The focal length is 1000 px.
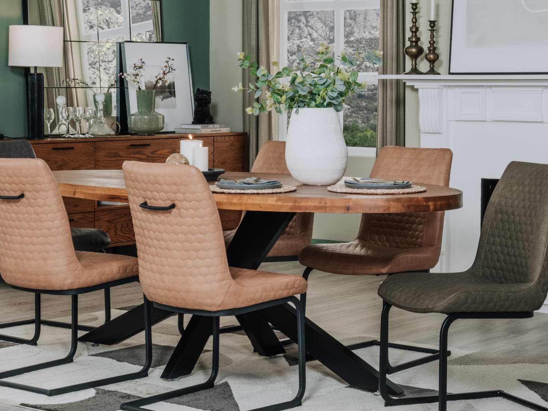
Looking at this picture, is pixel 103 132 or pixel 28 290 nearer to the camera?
pixel 28 290

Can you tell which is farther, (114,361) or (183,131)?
(183,131)

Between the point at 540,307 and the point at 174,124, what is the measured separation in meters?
4.50

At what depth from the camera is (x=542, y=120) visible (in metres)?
5.48

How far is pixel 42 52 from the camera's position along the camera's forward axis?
6174mm

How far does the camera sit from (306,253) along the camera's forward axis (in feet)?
14.1

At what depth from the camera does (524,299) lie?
3297mm

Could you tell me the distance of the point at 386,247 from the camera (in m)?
4.46

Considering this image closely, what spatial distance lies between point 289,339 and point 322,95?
1259mm

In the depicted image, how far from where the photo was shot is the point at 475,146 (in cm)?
579

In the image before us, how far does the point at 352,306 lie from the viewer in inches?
216

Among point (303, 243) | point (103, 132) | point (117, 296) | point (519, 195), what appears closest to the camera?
point (519, 195)

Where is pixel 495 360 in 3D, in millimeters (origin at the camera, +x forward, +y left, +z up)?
(4231, -935, -654)

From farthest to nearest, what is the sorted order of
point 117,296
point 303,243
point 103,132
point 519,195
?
point 103,132, point 117,296, point 303,243, point 519,195

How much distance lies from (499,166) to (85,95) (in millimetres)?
2857

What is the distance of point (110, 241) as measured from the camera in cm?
633

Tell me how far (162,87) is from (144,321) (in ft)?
11.4

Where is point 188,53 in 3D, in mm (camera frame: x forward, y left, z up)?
(7505, 647, 1143)

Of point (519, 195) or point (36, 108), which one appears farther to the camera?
point (36, 108)

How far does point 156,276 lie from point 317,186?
0.77 meters

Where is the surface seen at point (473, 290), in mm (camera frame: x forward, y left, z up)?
(3257, -649, -277)

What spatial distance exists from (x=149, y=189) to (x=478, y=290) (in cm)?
112

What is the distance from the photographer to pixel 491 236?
365 cm
